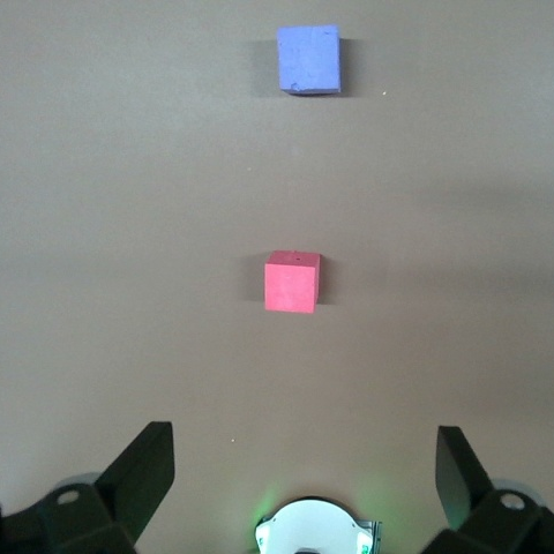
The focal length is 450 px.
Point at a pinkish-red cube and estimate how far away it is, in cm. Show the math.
Pixel: (292, 271)
Edge pixels: (289, 310), (293, 250)
Apparent size = √((293 − 289)² + (310 − 250)²) = 60 px
True size ≈ 7.7 cm
Distance = focal length × true size / apparent size = 450 × 7.7 / 60 = 57.8 cm
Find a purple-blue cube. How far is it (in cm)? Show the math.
Pixel: (308, 49)
Edge pixels: (278, 60), (339, 60)
Apparent size = 339 − 278 = 61 px
True size ≈ 6.2 cm
Distance = focal length × true size / apparent size = 450 × 6.2 / 61 = 45.7 cm
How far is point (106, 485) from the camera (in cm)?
11.5
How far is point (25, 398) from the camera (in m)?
0.674
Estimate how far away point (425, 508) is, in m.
0.701
